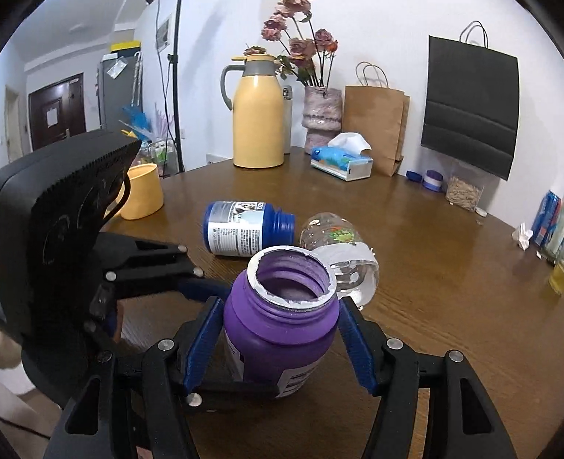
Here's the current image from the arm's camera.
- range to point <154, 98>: 167.5 cm
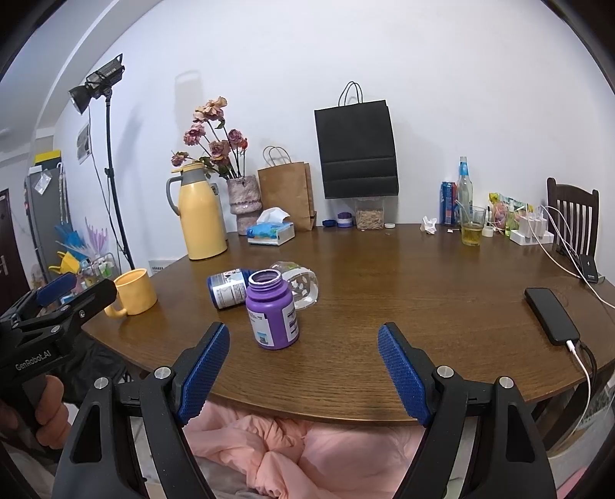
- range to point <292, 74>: 73.0 cm
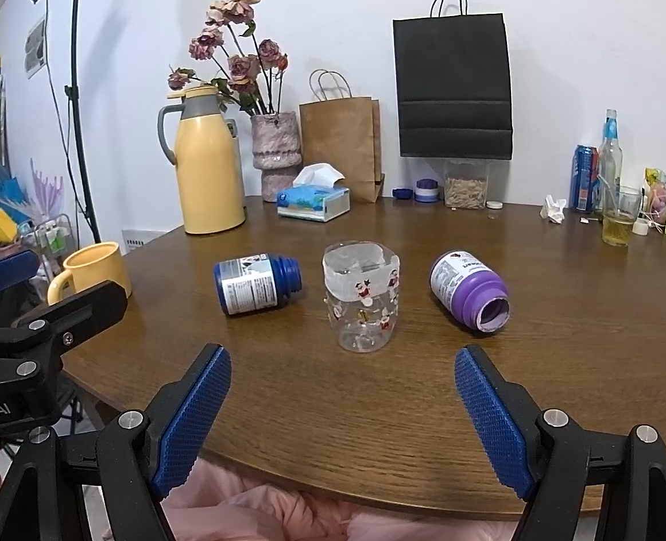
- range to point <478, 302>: 31.6 cm
